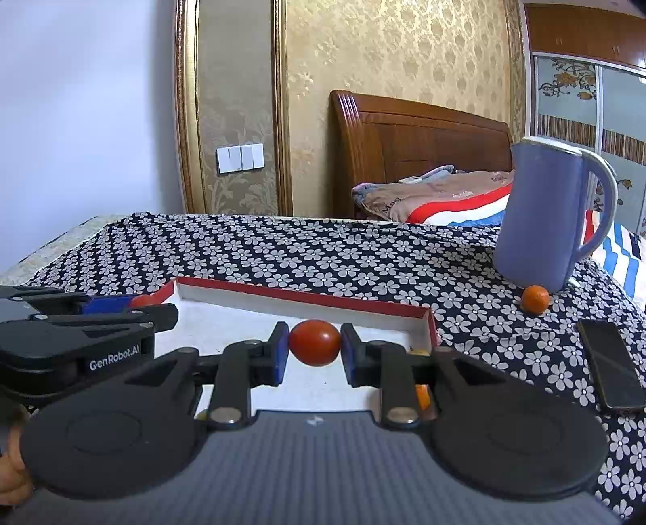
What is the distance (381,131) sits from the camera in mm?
1256

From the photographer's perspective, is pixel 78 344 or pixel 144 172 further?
pixel 144 172

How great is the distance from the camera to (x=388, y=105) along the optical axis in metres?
1.272

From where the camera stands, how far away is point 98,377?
91 millimetres

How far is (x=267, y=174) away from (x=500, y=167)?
1.807 m

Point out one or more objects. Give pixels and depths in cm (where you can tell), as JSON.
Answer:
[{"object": "black phone", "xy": [612, 366]}, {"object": "blue kettle", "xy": [553, 214], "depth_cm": 34.2}, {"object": "flowered tablecloth", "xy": [323, 255], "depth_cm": 50.2}]

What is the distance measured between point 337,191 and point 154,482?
1.307 m

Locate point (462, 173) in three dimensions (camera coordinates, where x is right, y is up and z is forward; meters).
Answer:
(0.807, 0.450, 1.463)

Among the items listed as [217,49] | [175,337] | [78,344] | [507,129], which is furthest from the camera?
[507,129]

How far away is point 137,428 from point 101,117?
1121mm

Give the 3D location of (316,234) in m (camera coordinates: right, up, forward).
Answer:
(0.004, 0.043, 0.580)

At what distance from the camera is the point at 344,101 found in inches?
44.91

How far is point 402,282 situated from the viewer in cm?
42.0

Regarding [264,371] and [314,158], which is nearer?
[264,371]

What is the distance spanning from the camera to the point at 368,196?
3.691ft

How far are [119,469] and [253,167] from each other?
43.55 inches

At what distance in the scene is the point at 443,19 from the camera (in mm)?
1306

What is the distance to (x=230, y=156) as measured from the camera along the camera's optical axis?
999mm
